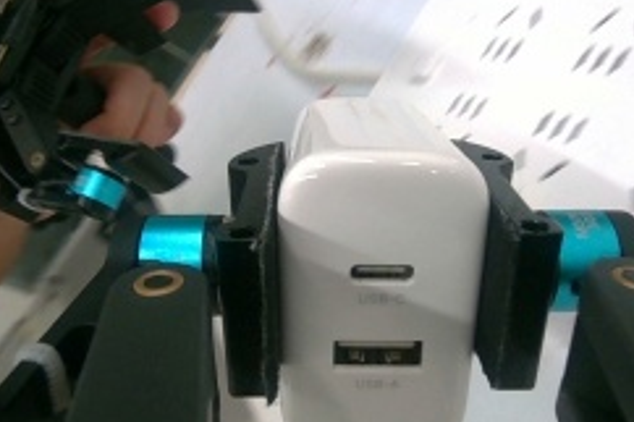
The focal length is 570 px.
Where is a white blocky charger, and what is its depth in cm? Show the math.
Position in the image: (383, 200)
Endpoints: (281, 277), (480, 277)
Apparent size = 480 − 281 = 199 px
Actual size ≈ 3.2 cm
Depth = focal length × actual size ÷ apparent size = 570 × 3.2 ÷ 199 = 9.2 cm
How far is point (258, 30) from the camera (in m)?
0.483
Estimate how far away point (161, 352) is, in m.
0.062
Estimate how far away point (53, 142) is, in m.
0.195
